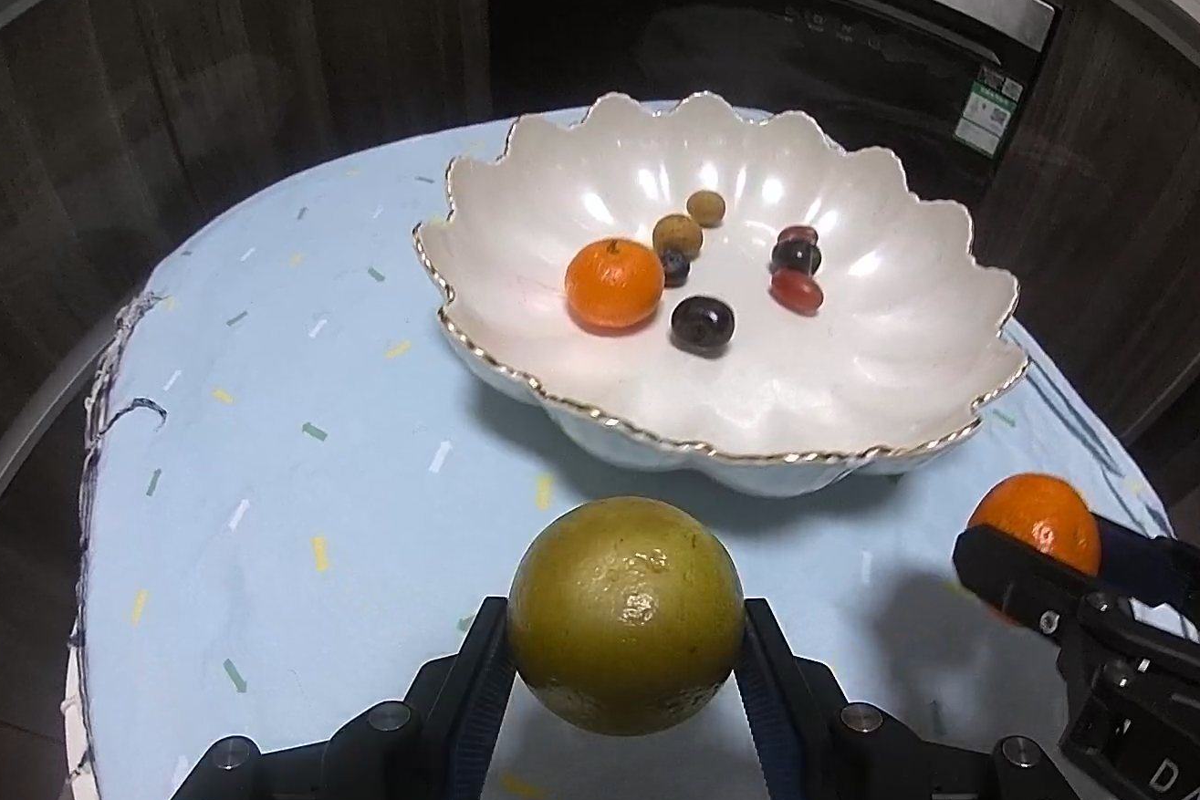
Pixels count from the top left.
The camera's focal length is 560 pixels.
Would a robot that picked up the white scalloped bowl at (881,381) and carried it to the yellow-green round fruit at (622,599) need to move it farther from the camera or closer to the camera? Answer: closer
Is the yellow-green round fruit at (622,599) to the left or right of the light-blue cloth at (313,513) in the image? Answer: right
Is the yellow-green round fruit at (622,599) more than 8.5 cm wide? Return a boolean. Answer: false
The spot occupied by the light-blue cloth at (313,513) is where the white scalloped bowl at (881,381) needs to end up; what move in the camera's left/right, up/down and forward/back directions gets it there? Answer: left 25.9 cm, then down 6.2 cm, then back 4.3 cm
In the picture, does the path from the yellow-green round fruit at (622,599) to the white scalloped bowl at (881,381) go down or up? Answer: up
